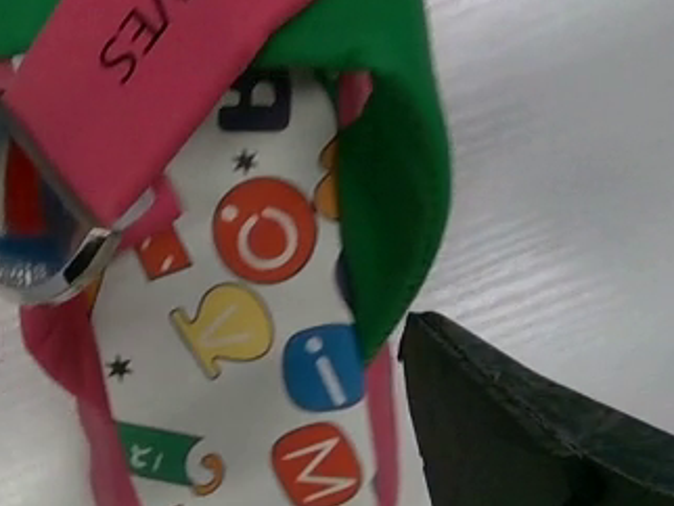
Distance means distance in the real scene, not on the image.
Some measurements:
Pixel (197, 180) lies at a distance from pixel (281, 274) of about 0.03 metres.
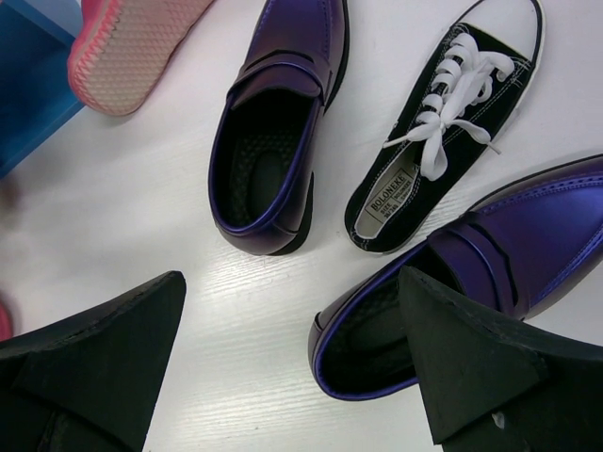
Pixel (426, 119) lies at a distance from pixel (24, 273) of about 0.46 metres.
